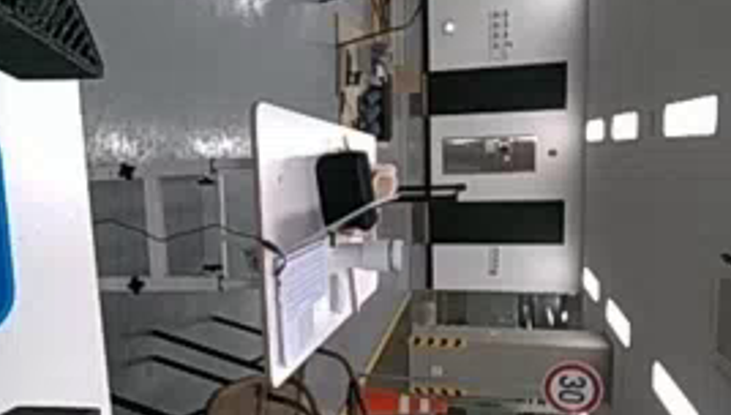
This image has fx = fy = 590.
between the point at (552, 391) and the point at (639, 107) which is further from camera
The point at (639, 107)

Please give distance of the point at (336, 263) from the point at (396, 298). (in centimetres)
641 centimetres

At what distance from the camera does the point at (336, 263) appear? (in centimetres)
172 centimetres

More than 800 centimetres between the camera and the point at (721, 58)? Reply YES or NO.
NO

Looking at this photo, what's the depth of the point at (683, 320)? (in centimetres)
514 centimetres

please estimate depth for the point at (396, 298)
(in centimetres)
801 centimetres

